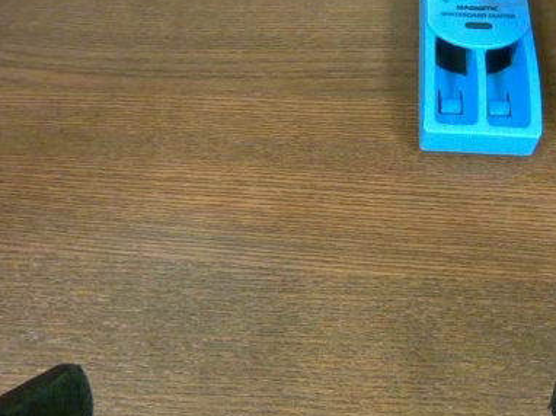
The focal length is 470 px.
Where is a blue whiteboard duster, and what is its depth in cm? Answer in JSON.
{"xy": [479, 66], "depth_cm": 22.2}
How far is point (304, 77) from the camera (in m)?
0.256
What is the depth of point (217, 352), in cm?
18.8
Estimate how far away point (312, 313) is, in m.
0.194
